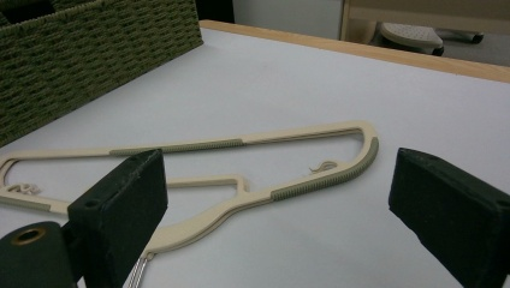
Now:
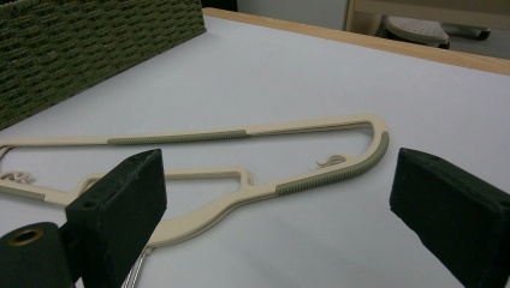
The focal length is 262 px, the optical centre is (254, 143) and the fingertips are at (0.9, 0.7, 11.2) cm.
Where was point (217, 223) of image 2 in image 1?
[214, 229]
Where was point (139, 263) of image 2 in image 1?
[141, 268]
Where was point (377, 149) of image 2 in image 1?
[367, 154]
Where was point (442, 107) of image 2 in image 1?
[430, 112]
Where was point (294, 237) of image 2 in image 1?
[289, 240]
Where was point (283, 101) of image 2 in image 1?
[277, 110]
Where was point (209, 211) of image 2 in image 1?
[207, 217]
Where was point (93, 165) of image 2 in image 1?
[96, 175]
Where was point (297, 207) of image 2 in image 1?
[292, 211]
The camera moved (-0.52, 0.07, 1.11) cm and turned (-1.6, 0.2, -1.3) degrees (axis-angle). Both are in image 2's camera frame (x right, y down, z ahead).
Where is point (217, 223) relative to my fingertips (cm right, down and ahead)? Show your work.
Match in image 1: (214, 229)
Lens distortion: small
Corrected for the turn = (214, 229) rotated by (1.6, -0.2, 1.3) degrees = (212, 220)
Shift in x = 212 - 217 = -5 px, too small to triangulate
Estimated depth ≈ 20.1 cm
Right of the camera = (x - centre x) × depth / focal length = (217 - 254) × 20.1 / 262 = -2.8 cm
Down from the camera = (y - centre y) × depth / focal length = (223 - 143) × 20.1 / 262 = 6.1 cm
From the fingertips = (right, down, depth) - fingertips = (-2.8, 6.1, 20.1) - (0.9, 0.7, 11.2) = (-3.7, 5.4, 8.9) cm
If I closed now, would that point be between the fingertips? no
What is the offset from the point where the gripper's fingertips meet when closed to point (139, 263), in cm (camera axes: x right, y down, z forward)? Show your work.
Match in image 1: (141, 268)
Lens distortion: small
Corrected for the turn = (141, 268) rotated by (1.6, -0.2, 1.3) degrees = (139, 257)
Shift in y = 257 - 263 = -6 px, too small to triangulate
Estimated depth ≈ 18.1 cm
Right of the camera = (x - centre x) × depth / focal length = (139 - 254) × 18.1 / 262 = -7.9 cm
Down from the camera = (y - centre y) × depth / focal length = (263 - 143) × 18.1 / 262 = 8.3 cm
From the fingertips = (right, down, depth) - fingertips = (-7.9, 8.3, 18.1) - (0.9, 0.7, 11.2) = (-8.8, 7.6, 6.9) cm
If I closed now, would that point be between the fingertips? no
